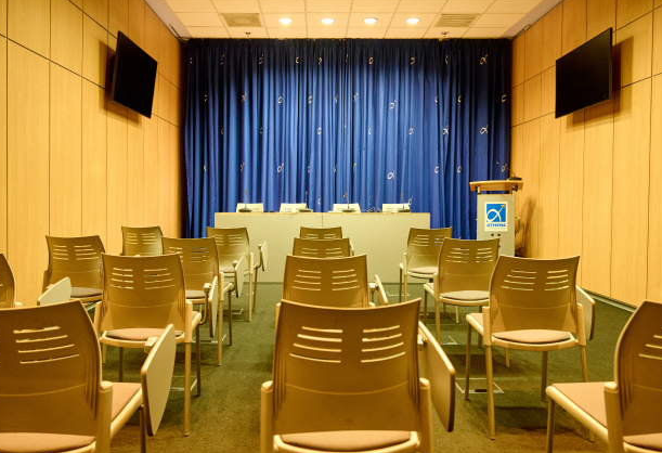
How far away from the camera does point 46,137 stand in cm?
428

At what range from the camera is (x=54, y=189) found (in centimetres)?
440

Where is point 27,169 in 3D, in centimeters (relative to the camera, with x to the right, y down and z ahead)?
(-278, -52, 401)

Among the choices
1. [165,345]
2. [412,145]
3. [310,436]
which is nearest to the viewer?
[310,436]

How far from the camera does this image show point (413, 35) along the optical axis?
768 centimetres

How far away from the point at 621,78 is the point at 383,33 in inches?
158

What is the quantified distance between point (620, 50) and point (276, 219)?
4738mm

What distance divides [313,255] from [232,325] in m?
1.19

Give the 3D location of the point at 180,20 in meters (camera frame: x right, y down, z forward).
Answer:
(-2.44, -3.35, 7.02)

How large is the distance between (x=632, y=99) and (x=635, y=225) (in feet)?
4.62

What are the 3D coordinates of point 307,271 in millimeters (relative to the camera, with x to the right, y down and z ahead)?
(-132, 250, 2402)

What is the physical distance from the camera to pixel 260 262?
195 inches

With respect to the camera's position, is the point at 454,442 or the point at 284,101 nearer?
the point at 454,442

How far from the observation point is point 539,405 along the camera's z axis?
2.48 m

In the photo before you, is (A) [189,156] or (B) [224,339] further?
(A) [189,156]

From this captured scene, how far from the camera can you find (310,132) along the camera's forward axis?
808 centimetres

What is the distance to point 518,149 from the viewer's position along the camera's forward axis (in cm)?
771

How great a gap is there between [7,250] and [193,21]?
192 inches

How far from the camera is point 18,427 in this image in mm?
1251

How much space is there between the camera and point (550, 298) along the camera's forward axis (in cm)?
217

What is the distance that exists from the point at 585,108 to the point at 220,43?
20.3ft

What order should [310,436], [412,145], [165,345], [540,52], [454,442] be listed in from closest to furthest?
[310,436], [165,345], [454,442], [540,52], [412,145]

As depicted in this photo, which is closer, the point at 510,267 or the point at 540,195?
the point at 510,267
